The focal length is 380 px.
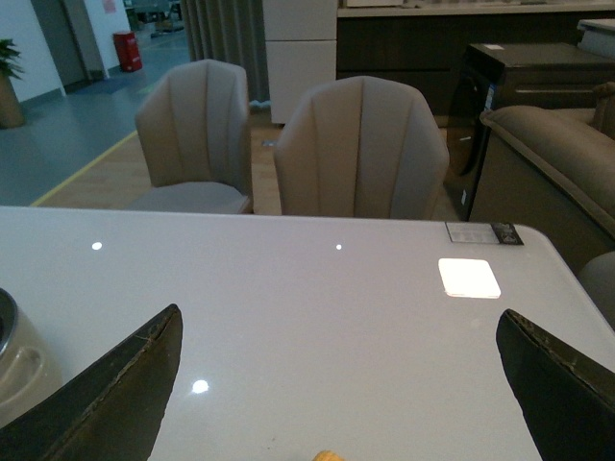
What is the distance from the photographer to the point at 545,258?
707 millimetres

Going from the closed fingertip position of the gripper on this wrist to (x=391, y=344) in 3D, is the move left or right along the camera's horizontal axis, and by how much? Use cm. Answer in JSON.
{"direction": "right", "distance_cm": 11.1}

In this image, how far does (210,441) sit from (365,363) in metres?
0.214

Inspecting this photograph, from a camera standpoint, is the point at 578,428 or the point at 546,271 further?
the point at 546,271

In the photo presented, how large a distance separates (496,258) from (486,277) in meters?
0.066

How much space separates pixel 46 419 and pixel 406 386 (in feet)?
1.582

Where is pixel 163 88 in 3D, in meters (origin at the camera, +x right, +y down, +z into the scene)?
(-0.471, -0.479, 1.244)

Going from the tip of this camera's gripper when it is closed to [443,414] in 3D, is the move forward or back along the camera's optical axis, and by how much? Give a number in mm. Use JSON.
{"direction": "forward", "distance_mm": 350}

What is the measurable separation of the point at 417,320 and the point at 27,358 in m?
0.487

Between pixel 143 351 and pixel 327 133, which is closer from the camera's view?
pixel 143 351

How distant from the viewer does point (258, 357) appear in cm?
52.4

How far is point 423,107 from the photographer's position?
3.200 ft

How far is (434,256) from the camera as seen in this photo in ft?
2.350

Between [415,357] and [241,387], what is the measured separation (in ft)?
0.772

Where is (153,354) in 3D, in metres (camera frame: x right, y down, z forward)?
(-0.033, 0.026, 0.082)

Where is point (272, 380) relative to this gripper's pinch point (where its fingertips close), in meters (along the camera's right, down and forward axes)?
(-0.053, 0.166, 0.393)

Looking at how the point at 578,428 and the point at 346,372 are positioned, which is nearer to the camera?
the point at 578,428

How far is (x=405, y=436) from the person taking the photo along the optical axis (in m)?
0.429

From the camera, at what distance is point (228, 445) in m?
0.421

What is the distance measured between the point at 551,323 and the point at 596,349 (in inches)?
2.43

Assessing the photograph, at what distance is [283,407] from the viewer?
1.510ft

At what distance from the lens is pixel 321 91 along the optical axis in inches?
39.01

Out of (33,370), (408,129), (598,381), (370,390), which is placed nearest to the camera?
(598,381)

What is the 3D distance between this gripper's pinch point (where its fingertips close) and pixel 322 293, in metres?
0.538

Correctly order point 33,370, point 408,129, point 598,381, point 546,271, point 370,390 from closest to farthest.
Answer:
point 598,381
point 33,370
point 370,390
point 546,271
point 408,129

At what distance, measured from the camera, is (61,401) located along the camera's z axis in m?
0.066

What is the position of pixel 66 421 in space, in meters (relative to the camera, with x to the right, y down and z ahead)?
(-0.039, 0.031, 0.062)
